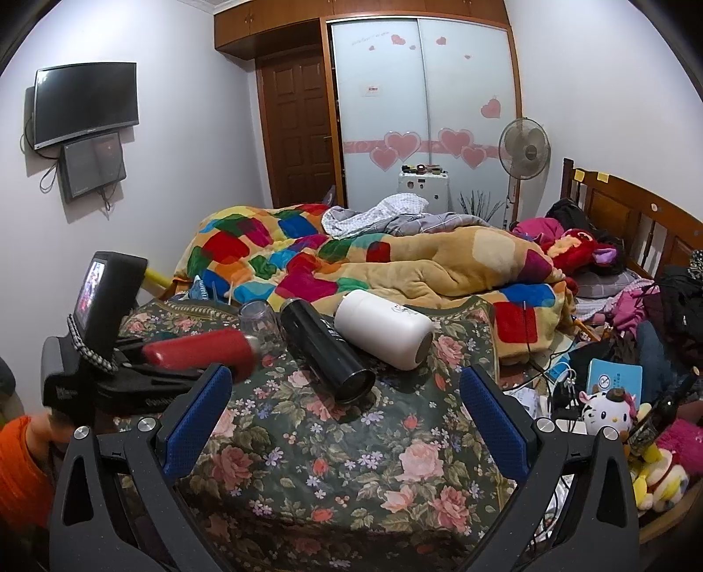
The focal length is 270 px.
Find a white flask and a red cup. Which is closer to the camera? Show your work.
White flask: pixel (382, 328), depth ≈ 36.3 cm
Red cup: pixel (197, 352), depth ≈ 21.4 cm
Compare the depths: 21.4 < 36.3
Answer: red cup
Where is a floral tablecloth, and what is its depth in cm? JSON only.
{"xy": [329, 440], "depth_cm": 30.4}
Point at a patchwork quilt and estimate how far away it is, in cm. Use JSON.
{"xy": [307, 264], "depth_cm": 83.8}
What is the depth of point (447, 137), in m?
1.790
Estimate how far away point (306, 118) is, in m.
2.409
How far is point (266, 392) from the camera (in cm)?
37.6
